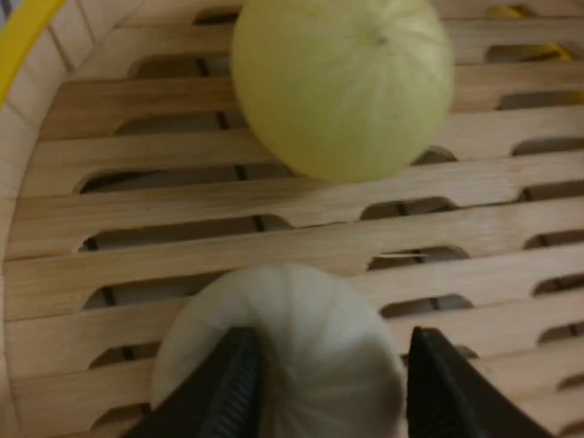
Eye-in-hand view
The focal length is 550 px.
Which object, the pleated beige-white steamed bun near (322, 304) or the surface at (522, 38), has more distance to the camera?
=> Looks like the surface at (522, 38).
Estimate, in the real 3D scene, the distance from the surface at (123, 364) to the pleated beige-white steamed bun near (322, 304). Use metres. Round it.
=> Around 0.06m.
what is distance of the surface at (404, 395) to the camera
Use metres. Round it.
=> 0.12m from the camera.
